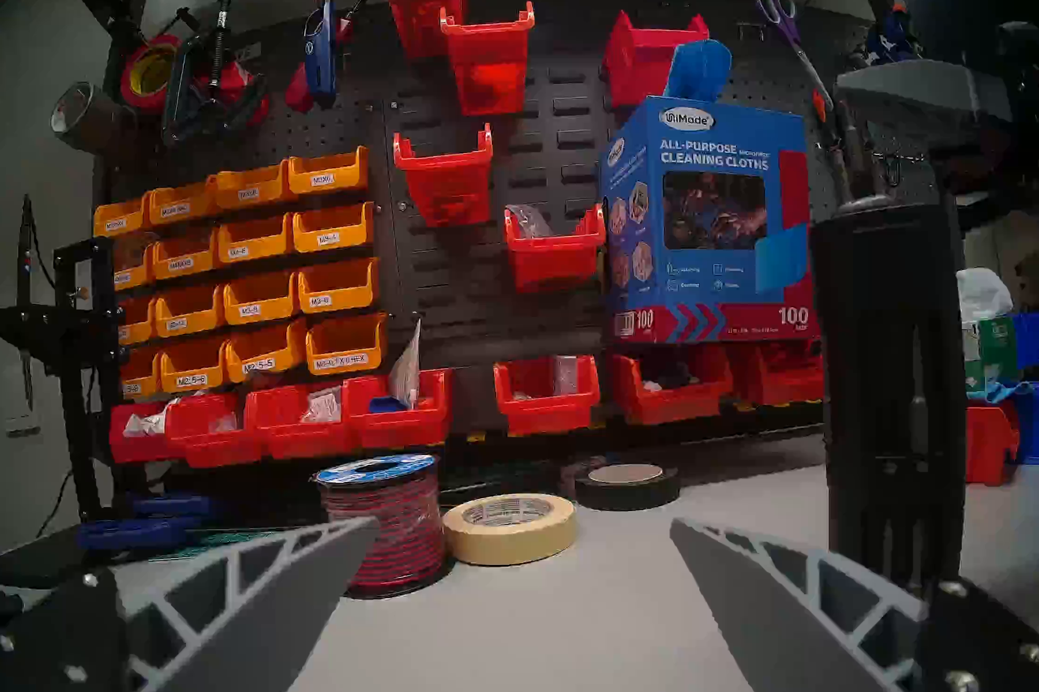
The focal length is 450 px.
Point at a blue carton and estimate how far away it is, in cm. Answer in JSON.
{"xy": [700, 181], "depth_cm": 41.5}
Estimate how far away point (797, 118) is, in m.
0.423
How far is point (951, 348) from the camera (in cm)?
14.8
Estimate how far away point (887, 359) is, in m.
0.161
